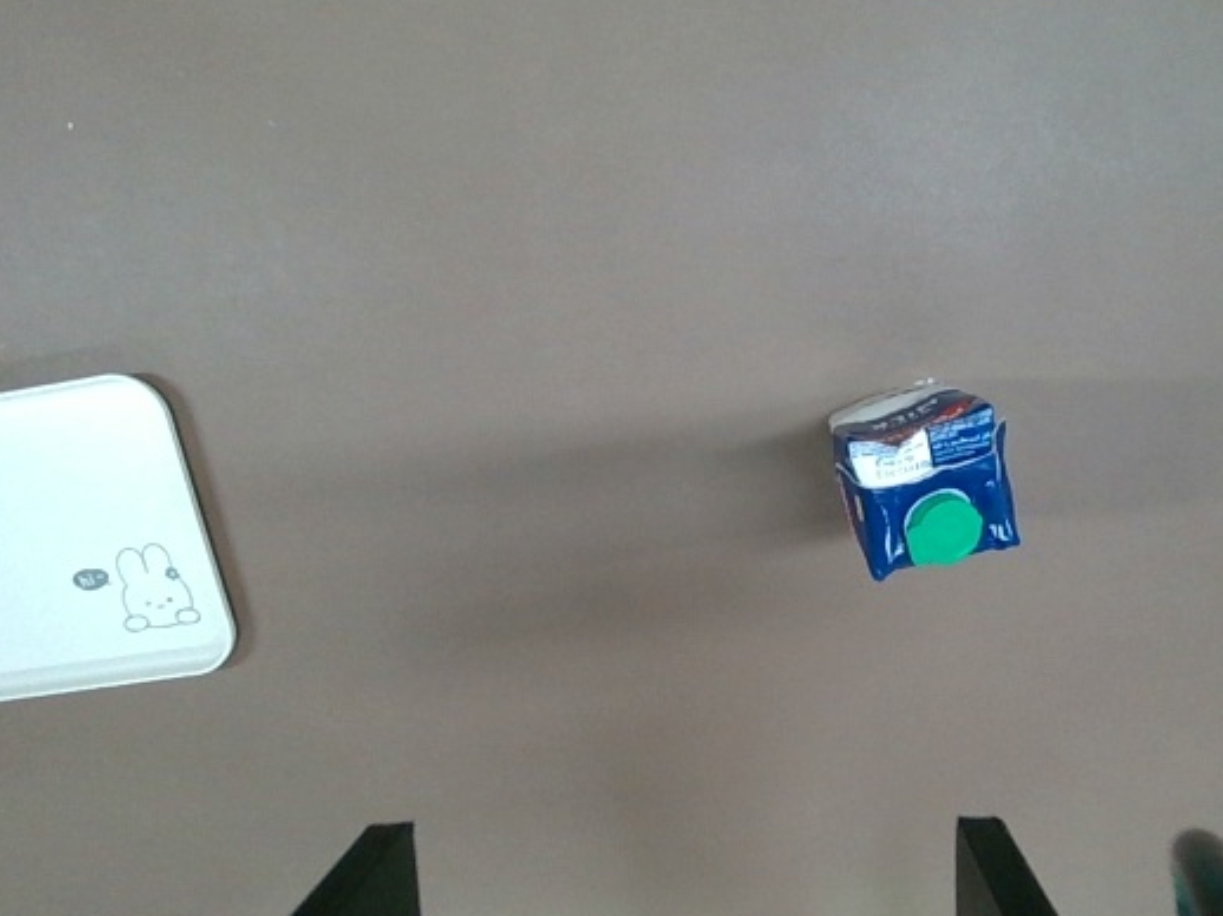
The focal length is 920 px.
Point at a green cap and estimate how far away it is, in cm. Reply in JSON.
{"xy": [943, 527], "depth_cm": 39.6}
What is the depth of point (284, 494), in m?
0.636
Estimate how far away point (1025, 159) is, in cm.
55.0
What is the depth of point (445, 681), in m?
0.662
